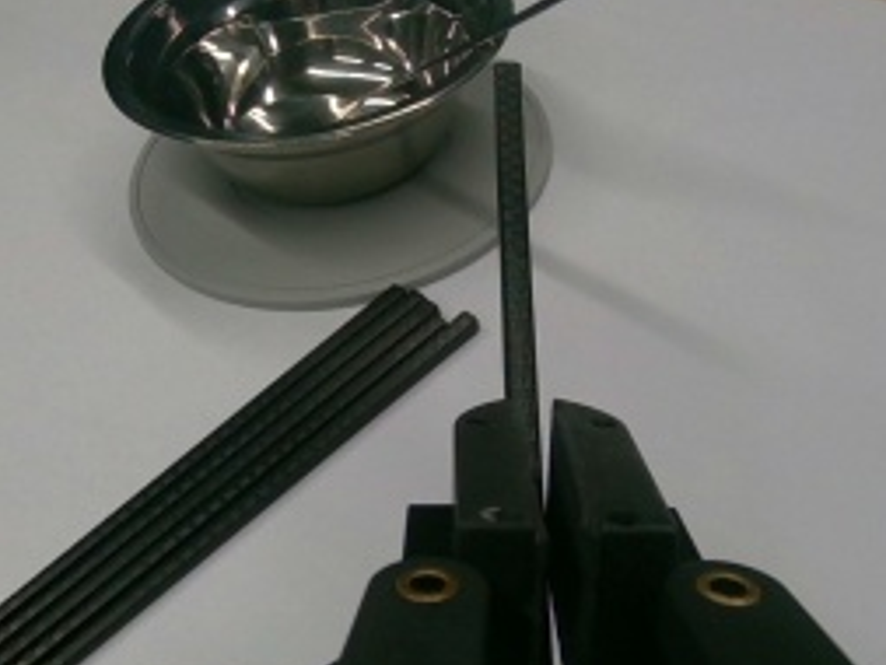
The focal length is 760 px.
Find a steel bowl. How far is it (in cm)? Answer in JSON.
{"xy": [302, 75], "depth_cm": 29.9}
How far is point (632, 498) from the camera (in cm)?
7.9
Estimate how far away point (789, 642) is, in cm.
6.2
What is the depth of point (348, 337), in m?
0.230
